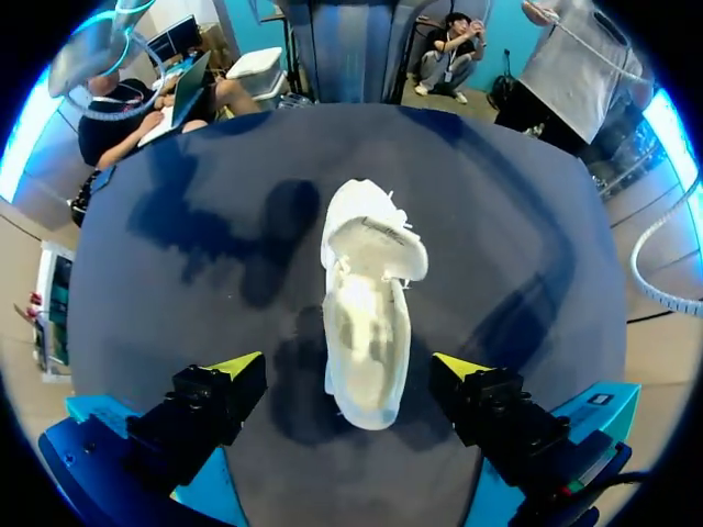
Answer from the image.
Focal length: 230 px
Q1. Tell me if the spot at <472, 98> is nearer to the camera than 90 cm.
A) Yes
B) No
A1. B

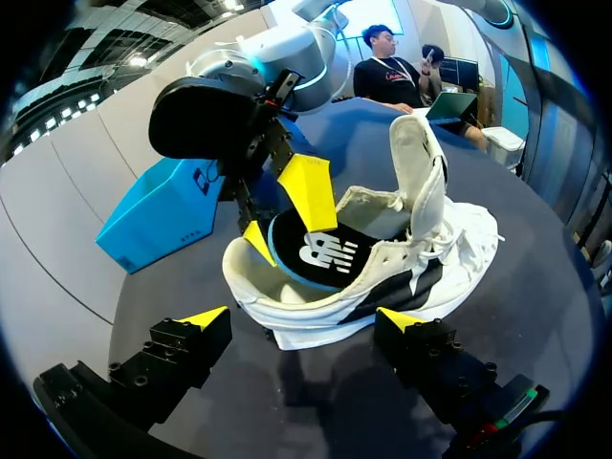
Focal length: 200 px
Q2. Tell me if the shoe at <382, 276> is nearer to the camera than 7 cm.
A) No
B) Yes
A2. A

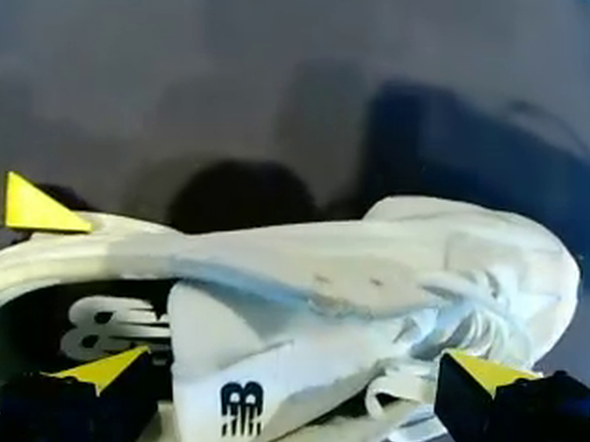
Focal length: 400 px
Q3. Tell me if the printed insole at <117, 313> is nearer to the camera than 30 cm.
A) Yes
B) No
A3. A

